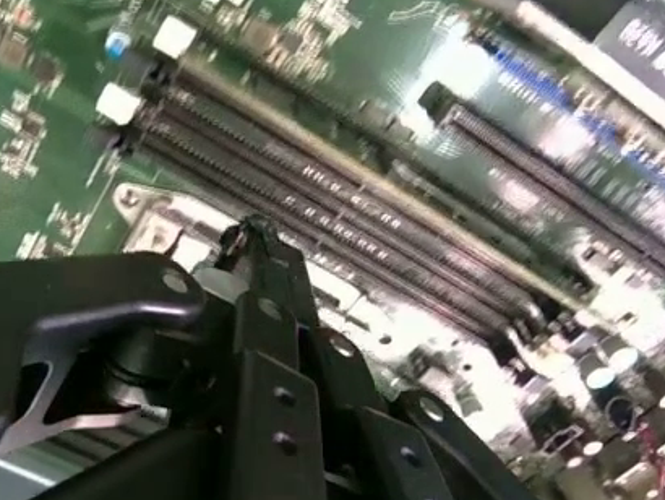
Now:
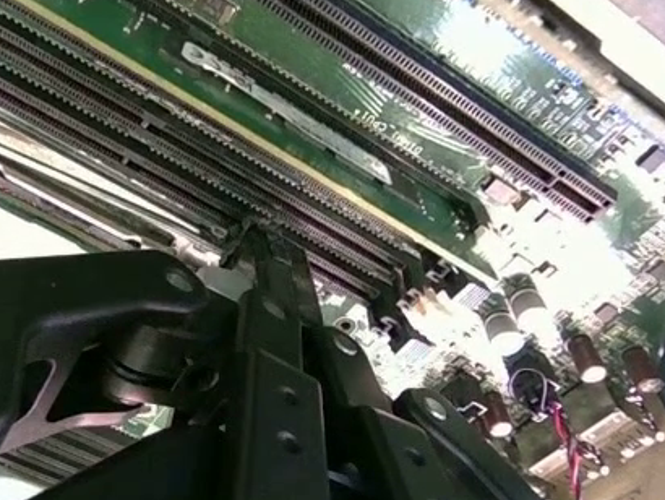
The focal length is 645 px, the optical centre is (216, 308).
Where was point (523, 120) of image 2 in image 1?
[618, 210]
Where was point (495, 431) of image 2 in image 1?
[587, 449]
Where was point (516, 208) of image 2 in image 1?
[610, 273]
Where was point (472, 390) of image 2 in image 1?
[568, 416]
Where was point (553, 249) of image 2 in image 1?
[637, 303]
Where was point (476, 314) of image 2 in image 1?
[569, 354]
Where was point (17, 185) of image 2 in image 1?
hidden
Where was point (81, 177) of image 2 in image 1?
hidden
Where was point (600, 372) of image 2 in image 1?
out of view
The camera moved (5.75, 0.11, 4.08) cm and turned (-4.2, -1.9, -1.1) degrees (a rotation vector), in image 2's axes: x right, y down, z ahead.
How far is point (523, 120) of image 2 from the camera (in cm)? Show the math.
Same point in image 1: (618, 210)
Lens distortion: small
With the camera's turn undone = (618, 210) rotated by (4.2, 1.9, 1.1) degrees = (657, 167)
Disparity in x = 657 - 523 = 134 px
Pixels from centre = 657 - 216 = 441 px
Depth = (focal length * move right - pixels from centre * move ahead) / disparity = (645 * 5.75 - 441 * 4.08) / 134 = (3708.75 - 1799.28) / 134 = 1909.47 / 134 = 14.2 cm
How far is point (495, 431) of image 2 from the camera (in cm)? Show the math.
Same point in image 1: (587, 449)
Lens distortion: small
With the camera's turn undone = (587, 449) rotated by (4.2, 1.9, 1.1) degrees = (608, 410)
Disparity in x = 608 - 495 = 113 px
Pixels from centre = 608 - 216 = 392 px
Depth = (focal length * move right - pixels from centre * move ahead) / disparity = (645 * 5.75 - 392 * 4.08) / 113 = (3708.75 - 1599.36) / 113 = 2109.39 / 113 = 18.7 cm
